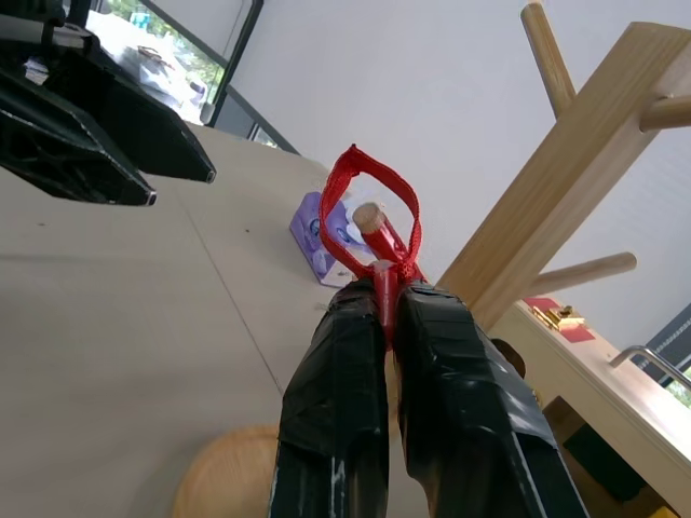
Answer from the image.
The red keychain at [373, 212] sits 9.4 cm from the camera.
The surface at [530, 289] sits 16.4 cm from the camera.
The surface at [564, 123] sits 14.4 cm from the camera.
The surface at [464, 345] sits 6.6 cm from the camera.
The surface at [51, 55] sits 15.5 cm from the camera.
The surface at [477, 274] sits 15.5 cm from the camera.
